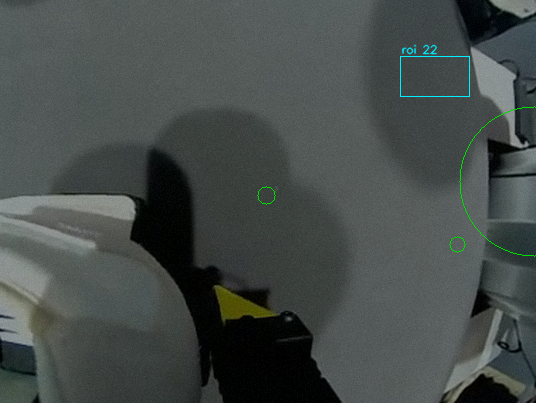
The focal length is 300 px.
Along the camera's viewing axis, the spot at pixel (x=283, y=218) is 15.8 centimeters out.
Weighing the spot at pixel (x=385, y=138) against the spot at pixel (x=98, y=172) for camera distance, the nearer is the spot at pixel (x=98, y=172).
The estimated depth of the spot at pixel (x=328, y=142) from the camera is 16.4 centimeters.
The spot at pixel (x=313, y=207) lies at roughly 16.2 centimeters from the camera.
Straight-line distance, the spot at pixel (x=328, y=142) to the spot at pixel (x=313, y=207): 3.7 centimeters.
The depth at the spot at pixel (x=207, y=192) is 14.5 centimeters.
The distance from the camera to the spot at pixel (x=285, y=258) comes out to 15.9 centimeters.
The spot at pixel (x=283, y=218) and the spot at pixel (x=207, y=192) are 4.2 centimeters apart.
